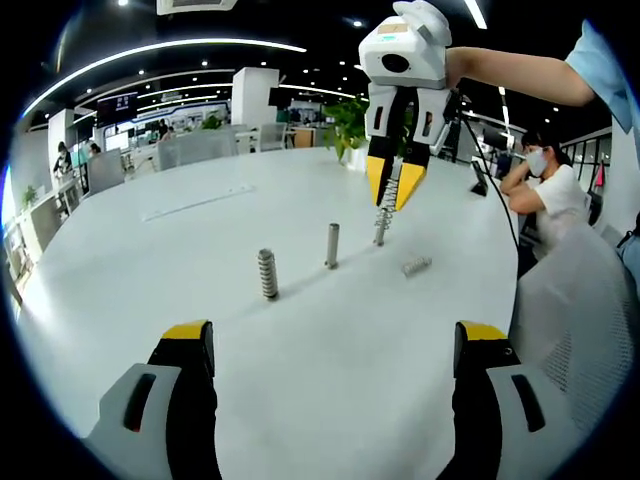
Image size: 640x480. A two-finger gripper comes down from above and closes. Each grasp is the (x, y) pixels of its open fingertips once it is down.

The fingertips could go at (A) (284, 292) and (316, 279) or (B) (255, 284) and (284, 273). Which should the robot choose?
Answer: B

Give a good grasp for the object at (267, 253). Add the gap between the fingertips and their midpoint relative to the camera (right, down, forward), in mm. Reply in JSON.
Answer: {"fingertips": [[252, 280], [284, 274]], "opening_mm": 33, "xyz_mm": [-58, 42, 198]}

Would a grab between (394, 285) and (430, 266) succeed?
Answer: No

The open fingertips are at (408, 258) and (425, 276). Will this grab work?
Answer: Yes

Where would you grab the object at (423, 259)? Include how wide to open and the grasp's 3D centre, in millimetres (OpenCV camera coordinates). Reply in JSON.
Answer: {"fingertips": [[409, 260], [425, 273]], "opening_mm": 33, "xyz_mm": [121, 44, 267]}

